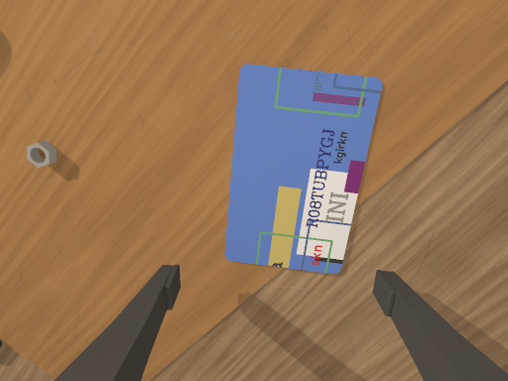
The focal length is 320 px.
What planar move lines the claw up with the nut at (36, 156), no forward motion? Use a full sentence. The gripper is lined up with the nut at (36, 156) once it moves 104 millimetres to the left and 49 millimetres up.
You're trying to reach the spot at (121, 209). Move left or right? Use a full sentence. From the hand's current position, the spot at (121, 209) is to the left.
By how much, and which way, is the card at (298, 165) off to the side of the gripper? Use a full sentence. To line the gripper up with the card at (298, 165), it needs to move 8 millimetres to the right.
Determine which is closer to the fingertips between the spot at (159, 172) and the spot at (85, 345). Use a full sentence. Between the spot at (159, 172) and the spot at (85, 345), my fingertips are closest to the spot at (159, 172).
